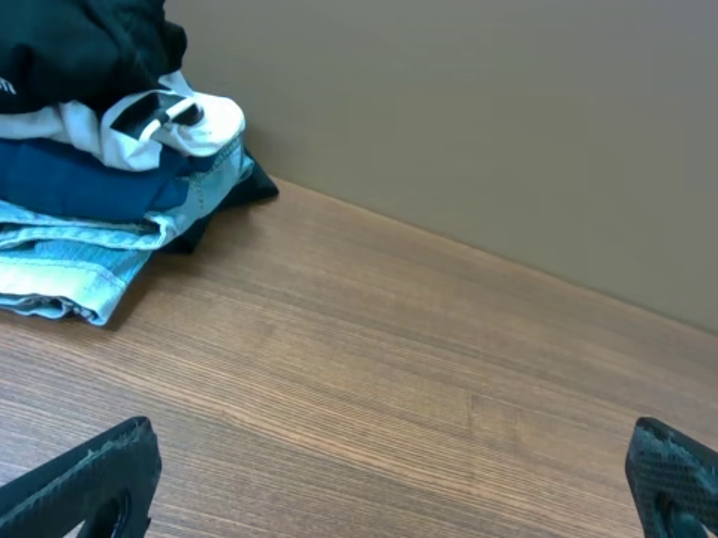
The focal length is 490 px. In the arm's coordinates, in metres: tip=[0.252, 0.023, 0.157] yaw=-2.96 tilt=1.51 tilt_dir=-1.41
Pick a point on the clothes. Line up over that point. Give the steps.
Clothes: at (60, 38)
Spot straight below the gripper: below the picture
Error right in the picture ≈ -0.201 m
Error up in the picture ≈ 0.236 m
Picture right, in the arm's axes = (cos(yaw), sin(yaw)) = (cos(-2.96), sin(-2.96)) = (-0.984, -0.181)
Picture up, in the arm's axes = (-sin(yaw), cos(yaw)) = (0.181, -0.984)
Move = error right × picture right + error up × picture up = -0.201 × (-0.984, -0.181) + 0.236 × (0.181, -0.984) = (0.241, -0.196) m
Target = tip + move = (0.252, 0.023) + (0.241, -0.196) = (0.493, -0.173) m
Distance to move = √(0.241² + (-0.196)²) = 0.311 m
Already lined up (within 0.02 m)? 0.311 ≥ 0.02, so no
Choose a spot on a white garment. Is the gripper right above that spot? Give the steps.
White garment: at (181, 127)
Spot straight below the gripper: below the picture
Error right in the picture ≈ -0.151 m
Error up in the picture ≈ 0.302 m
Picture right, in the arm's axes = (cos(yaw), sin(yaw)) = (cos(-2.96), sin(-2.96)) = (-0.984, -0.181)
Picture up, in the arm's axes = (-sin(yaw), cos(yaw)) = (0.181, -0.984)
Move = error right × picture right + error up × picture up = -0.151 × (-0.984, -0.181) + 0.302 × (0.181, -0.984) = (0.203, -0.270) m
Target = tip + move = (0.252, 0.023) + (0.203, -0.270) = (0.455, -0.247) m
Distance to move = √(0.203² + (-0.270)²) = 0.338 m
Lined up (within 0.02 m)? 0.338 ≥ 0.02, so no
